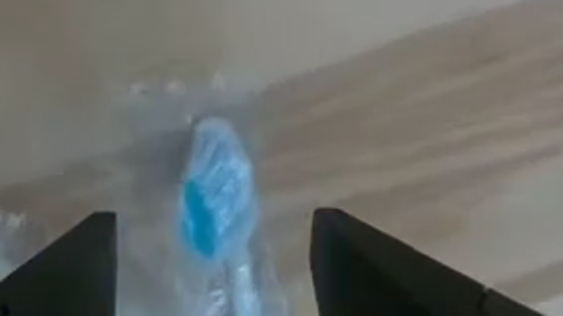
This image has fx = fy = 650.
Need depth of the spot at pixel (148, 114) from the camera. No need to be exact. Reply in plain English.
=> The spot at pixel (148, 114) sits about 13 centimeters away.
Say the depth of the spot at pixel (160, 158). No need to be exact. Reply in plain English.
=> Roughly 13 centimeters from the viewpoint.
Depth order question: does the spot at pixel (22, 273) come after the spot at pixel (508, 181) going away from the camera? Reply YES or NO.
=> NO
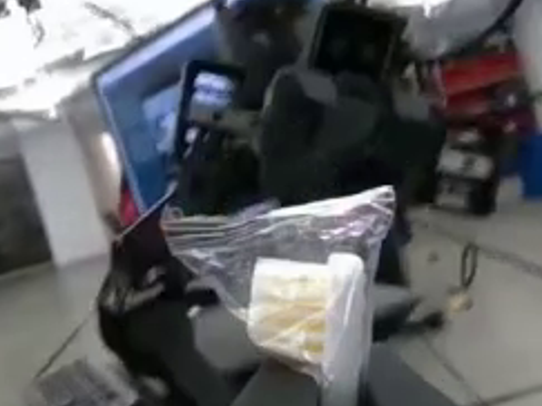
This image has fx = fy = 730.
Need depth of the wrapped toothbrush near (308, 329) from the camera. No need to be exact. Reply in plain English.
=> The wrapped toothbrush near (308, 329) sits about 9 centimeters away.
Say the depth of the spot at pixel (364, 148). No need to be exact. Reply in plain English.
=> Roughly 36 centimeters from the viewpoint.
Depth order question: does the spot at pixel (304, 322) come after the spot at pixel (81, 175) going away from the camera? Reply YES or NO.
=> NO
